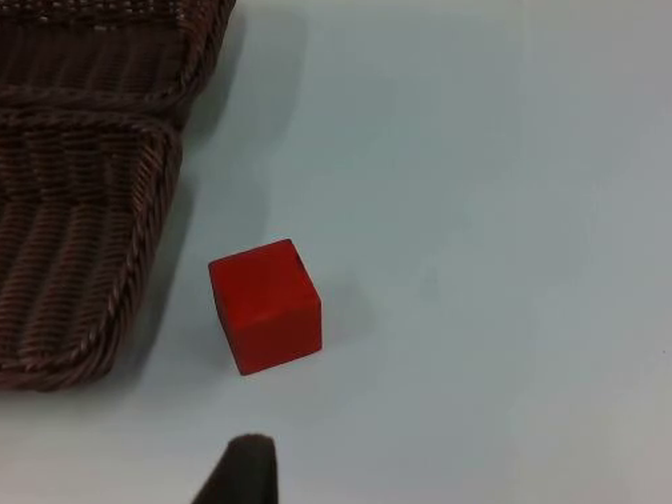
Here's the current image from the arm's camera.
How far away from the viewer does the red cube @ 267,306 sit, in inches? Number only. 16.8
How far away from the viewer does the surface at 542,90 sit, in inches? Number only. 24.2
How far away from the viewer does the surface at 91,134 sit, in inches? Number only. 19.8
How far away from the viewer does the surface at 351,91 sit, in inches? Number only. 24.4
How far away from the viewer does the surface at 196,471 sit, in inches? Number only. 16.4
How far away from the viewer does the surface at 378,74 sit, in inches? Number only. 24.9
